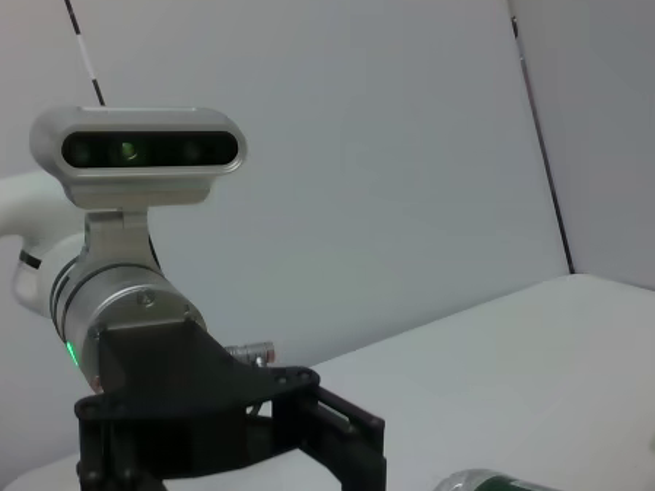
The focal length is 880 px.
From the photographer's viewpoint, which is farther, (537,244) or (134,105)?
(537,244)

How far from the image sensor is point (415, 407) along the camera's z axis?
2.301 ft

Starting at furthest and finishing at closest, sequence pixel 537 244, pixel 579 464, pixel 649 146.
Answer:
pixel 537 244 → pixel 649 146 → pixel 579 464

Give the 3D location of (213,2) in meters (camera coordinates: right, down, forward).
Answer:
(-0.101, -0.215, 0.786)

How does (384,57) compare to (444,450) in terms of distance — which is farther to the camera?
(384,57)

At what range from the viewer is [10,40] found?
74.7cm

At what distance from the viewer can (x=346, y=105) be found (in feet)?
2.750

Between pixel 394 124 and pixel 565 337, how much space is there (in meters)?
0.258

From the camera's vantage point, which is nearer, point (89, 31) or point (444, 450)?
point (444, 450)

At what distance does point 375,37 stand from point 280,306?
0.892ft

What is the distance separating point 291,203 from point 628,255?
31.7 centimetres

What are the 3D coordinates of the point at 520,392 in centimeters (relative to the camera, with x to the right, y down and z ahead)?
(14.7, 11.2, 67.4)

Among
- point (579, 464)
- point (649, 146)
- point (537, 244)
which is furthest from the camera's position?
point (537, 244)

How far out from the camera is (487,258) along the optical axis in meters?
0.907

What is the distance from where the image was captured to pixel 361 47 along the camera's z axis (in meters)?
0.832

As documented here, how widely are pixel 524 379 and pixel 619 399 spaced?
0.308 ft

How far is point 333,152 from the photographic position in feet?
2.765

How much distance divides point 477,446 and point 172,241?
35.5 centimetres

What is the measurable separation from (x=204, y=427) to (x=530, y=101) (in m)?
0.676

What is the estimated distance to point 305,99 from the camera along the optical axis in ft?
2.711

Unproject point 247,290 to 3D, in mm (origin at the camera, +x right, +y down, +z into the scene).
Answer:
(-77, 43, 845)

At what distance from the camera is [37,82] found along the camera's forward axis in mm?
760

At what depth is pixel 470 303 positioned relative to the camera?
0.912 metres
